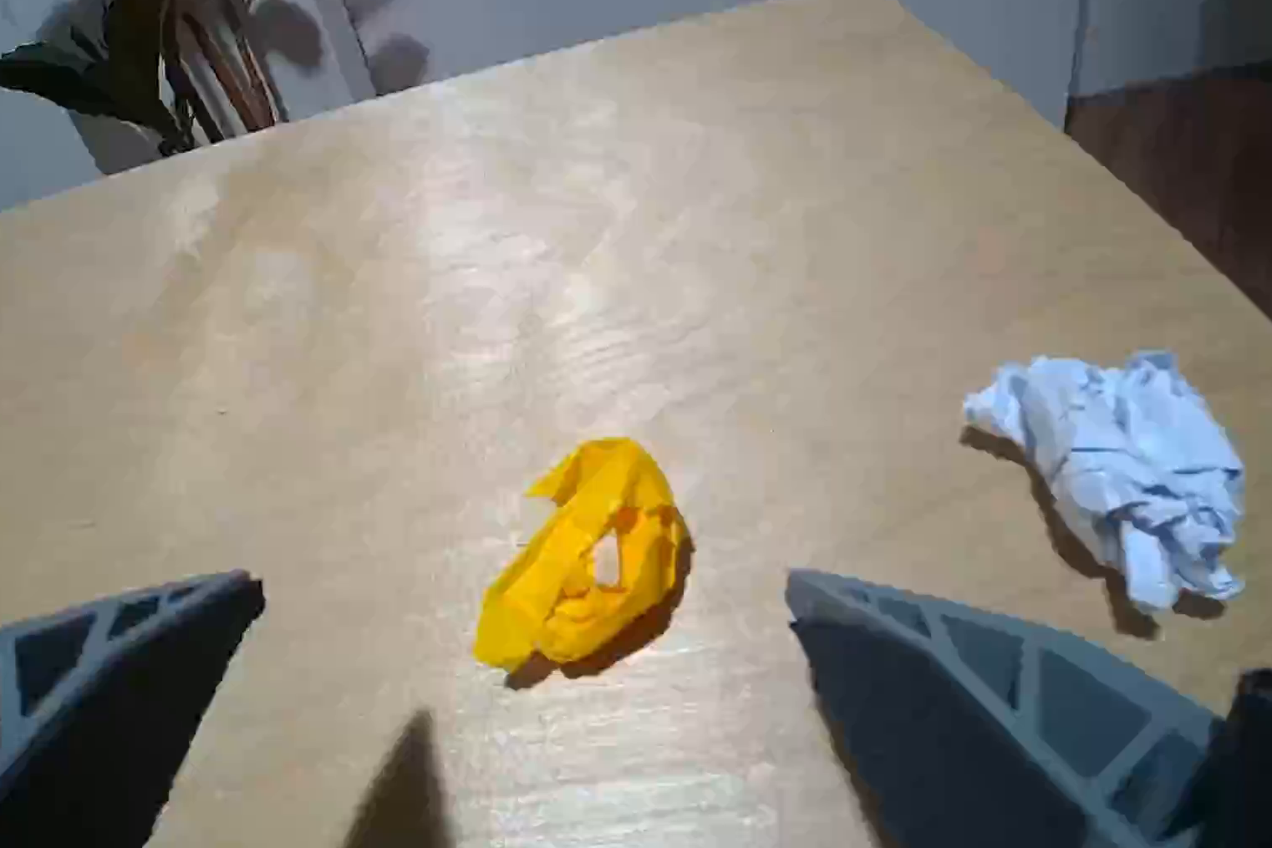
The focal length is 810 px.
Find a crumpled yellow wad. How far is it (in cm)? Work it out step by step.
Position in the image: (587, 562)
Opposite edges: (552, 666), (643, 448)
Size in the image = sqrt((643 - 552)^2 + (666 - 448)^2) = 236 px
Real size: about 4.5 cm
Distance from the camera = focal length * real size / size in the image = 810 * 4.5 / 236 = 15.4 cm
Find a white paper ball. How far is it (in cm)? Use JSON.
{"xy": [1118, 469], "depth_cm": 12.9}
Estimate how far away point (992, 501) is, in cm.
16.1
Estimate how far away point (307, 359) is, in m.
0.258
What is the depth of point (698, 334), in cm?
22.1
